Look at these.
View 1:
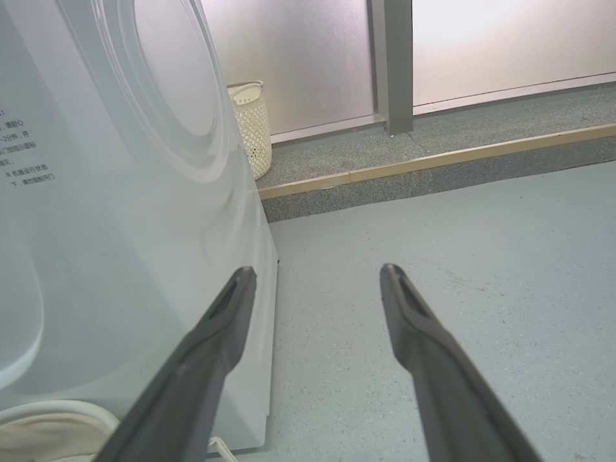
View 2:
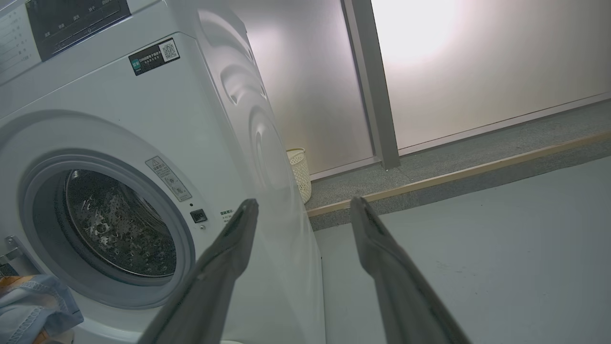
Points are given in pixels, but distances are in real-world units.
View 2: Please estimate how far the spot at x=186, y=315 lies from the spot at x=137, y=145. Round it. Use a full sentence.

The spot at x=186, y=315 and the spot at x=137, y=145 sit about 0.38 m from each other.

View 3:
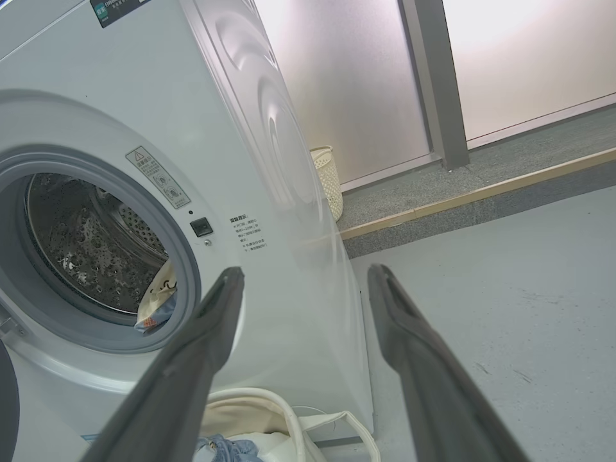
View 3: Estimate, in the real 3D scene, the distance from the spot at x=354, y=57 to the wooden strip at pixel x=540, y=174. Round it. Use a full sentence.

Taking depth into account, the spot at x=354, y=57 and the wooden strip at pixel x=540, y=174 are 0.77 m apart.

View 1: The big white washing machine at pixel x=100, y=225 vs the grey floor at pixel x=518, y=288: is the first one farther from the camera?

no

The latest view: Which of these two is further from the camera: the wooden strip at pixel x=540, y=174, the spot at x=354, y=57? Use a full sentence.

Between the wooden strip at pixel x=540, y=174 and the spot at x=354, y=57, the more distant from the lens is the spot at x=354, y=57.

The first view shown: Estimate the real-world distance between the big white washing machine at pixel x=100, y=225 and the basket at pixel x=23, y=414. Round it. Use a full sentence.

The big white washing machine at pixel x=100, y=225 and the basket at pixel x=23, y=414 are 0.29 m apart.

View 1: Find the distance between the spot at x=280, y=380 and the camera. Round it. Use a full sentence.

The spot at x=280, y=380 lies at roughly 0.54 m from the camera.

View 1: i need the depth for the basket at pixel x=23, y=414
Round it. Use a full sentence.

The estimated depth of the basket at pixel x=23, y=414 from the camera is 0.34 m.

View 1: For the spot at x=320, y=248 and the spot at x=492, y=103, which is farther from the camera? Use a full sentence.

Between the spot at x=492, y=103 and the spot at x=320, y=248, the one that lies farther from the camera is the spot at x=492, y=103.

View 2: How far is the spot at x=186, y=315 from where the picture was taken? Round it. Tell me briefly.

The spot at x=186, y=315 sits 0.06 m from the camera.

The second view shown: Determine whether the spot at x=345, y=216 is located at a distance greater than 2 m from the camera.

no

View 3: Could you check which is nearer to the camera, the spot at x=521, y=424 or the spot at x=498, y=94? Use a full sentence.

Between the spot at x=521, y=424 and the spot at x=498, y=94, the one that comes first in depth is the spot at x=521, y=424.

